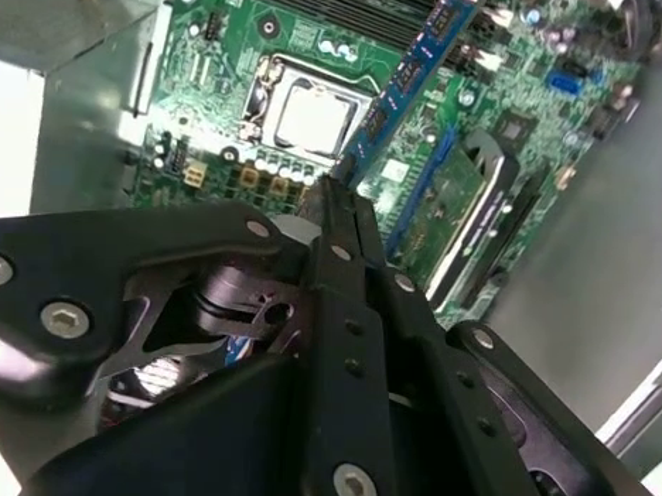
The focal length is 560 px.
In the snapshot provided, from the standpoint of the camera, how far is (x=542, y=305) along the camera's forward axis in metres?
0.334

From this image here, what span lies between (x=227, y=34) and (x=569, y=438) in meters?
0.257

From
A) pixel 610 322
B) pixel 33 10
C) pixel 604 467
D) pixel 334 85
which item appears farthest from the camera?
pixel 334 85

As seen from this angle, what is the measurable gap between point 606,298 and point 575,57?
0.127 meters

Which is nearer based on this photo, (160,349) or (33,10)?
(160,349)

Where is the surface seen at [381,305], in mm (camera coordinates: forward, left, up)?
(122, -11, -13)

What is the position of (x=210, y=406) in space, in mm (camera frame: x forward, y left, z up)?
(75, 16, -21)

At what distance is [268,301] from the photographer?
116mm

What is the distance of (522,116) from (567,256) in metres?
0.083

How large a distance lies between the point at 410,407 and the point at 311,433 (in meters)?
0.032

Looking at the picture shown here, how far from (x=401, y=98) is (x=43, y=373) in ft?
0.453

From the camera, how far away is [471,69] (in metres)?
0.290

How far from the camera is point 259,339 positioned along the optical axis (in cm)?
11.9

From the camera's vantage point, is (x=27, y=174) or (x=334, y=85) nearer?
(x=27, y=174)

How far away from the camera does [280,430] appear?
77mm

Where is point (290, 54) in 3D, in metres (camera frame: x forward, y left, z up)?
(0.297, 0.022, 0.103)

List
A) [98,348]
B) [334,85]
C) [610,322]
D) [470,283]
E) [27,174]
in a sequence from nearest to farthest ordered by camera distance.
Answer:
1. [98,348]
2. [27,174]
3. [610,322]
4. [334,85]
5. [470,283]

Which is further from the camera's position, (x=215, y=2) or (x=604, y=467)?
(x=215, y=2)

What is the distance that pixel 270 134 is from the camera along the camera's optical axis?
1.028ft

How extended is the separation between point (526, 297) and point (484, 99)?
124 mm

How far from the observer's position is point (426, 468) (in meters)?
0.084

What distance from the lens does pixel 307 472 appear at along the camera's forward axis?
0.209ft

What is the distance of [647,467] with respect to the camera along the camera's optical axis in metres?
0.228
